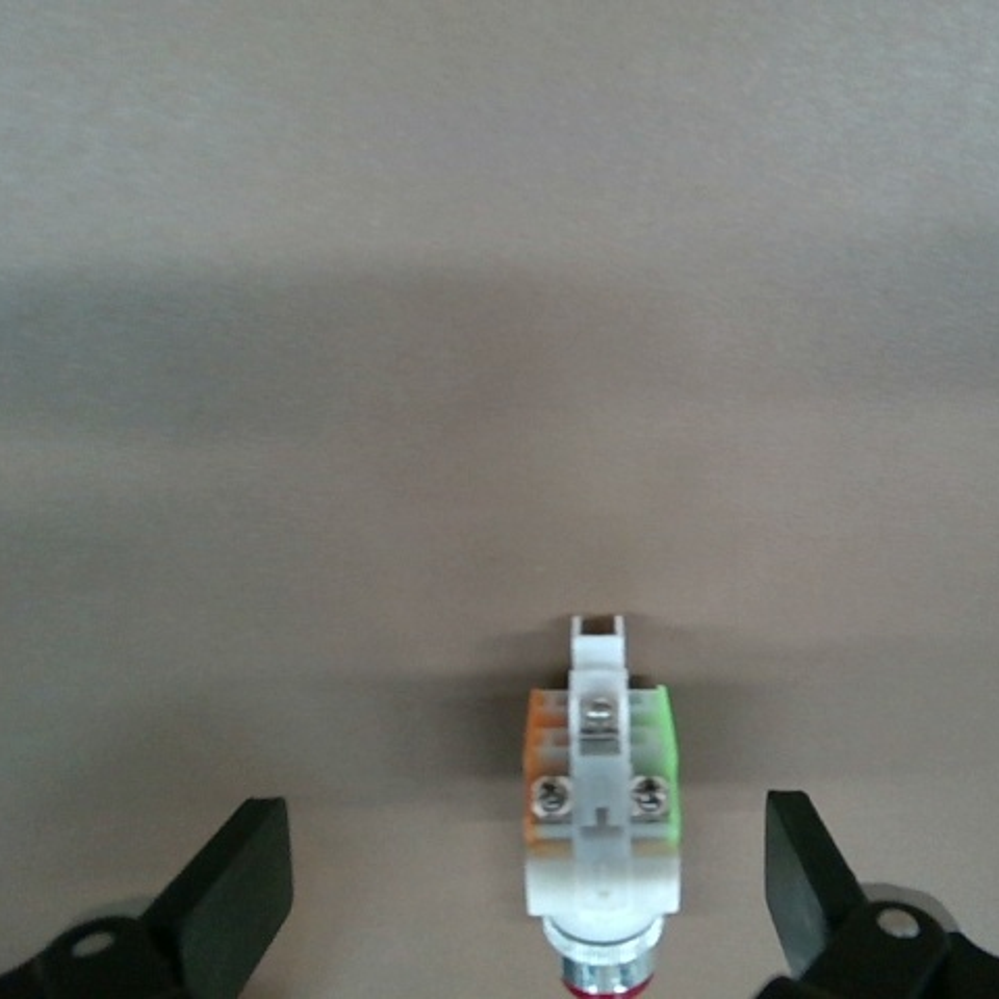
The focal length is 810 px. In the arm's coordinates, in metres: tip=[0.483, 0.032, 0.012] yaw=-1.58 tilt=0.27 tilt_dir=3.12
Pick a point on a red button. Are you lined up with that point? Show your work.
Red button: at (600, 821)
Spot straight below the gripper: (532, 813)
Offset right in the image ≈ 0.014 m
Offset up in the image ≈ 0.008 m
Image right, in the arm's axes = (cos(yaw), sin(yaw)) = (cos(-1.58), sin(-1.58)) = (-0.009, -1.000)
Image up, in the arm's axes = (-sin(yaw), cos(yaw)) = (1.000, -0.009)
Move = offset right * image right + offset up * image up = 0.014 * (-0.009, -1.000) + 0.008 * (1.000, -0.009) = (0.008, -0.014) m
New position = tip + move = (0.483, 0.032) + (0.008, -0.014) = (0.491, 0.018) m
Length of the move = sqrt(0.008^2 + (-0.014)^2) = 0.016 m
Lined up (within 0.02 m)? 0.016 < 0.02, so yes
